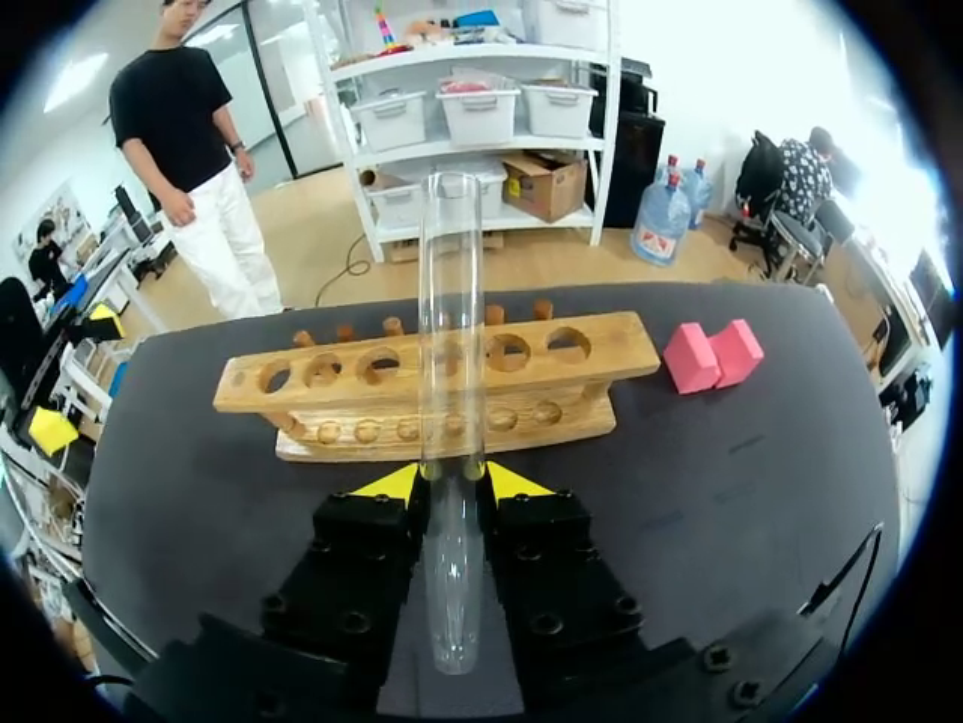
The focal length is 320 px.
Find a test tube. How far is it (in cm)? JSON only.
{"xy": [449, 292], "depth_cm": 9.9}
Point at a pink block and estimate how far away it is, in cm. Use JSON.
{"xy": [689, 357], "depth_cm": 19.4}
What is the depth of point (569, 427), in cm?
19.3
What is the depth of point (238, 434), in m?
0.217
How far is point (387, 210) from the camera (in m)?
1.368
